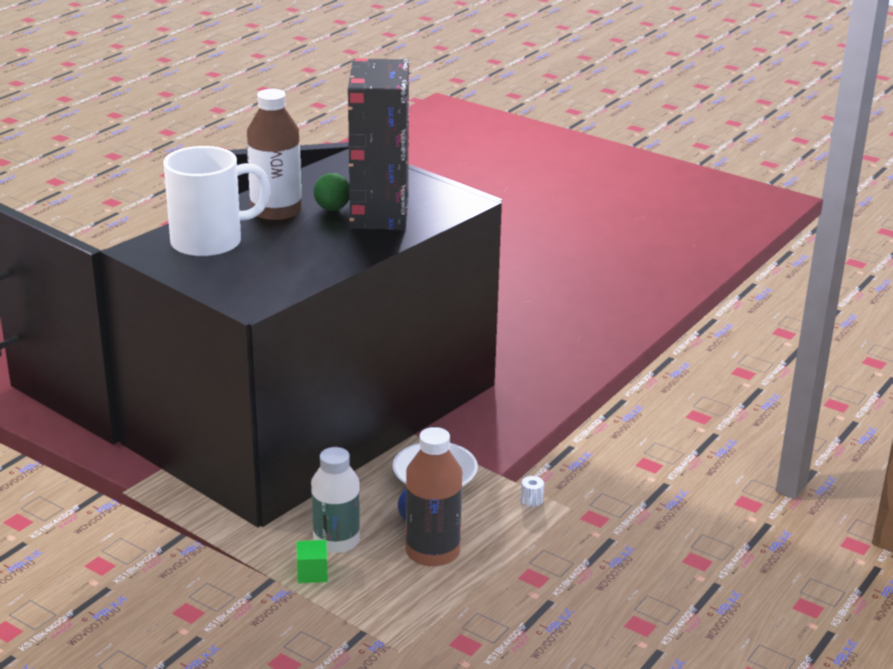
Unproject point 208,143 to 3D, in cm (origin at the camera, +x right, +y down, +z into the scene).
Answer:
(-71.2, -57.3, 453.5)

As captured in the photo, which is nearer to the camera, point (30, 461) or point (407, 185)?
point (407, 185)

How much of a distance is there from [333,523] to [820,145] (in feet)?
11.035

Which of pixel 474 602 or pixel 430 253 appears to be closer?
pixel 430 253

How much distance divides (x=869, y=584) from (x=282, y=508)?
154.3 cm

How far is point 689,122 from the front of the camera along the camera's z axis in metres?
4.741

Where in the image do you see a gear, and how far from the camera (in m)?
(532, 491), 1.666 m

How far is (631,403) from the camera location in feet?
10.950

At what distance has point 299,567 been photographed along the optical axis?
1545mm

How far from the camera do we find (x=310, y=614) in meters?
2.719

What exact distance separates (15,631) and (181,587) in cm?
30.1

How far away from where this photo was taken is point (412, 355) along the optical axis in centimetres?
173.5

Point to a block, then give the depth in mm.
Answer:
[311,561], 1543 mm

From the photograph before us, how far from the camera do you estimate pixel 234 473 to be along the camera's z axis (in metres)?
1.625

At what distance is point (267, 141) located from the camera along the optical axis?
5.462 ft

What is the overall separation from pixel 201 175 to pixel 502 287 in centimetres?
63.2

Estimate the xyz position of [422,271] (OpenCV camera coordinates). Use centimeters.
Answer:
(-2.7, -7.1, 169.2)

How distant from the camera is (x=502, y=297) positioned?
2.088 meters

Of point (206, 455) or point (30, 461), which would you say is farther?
point (30, 461)
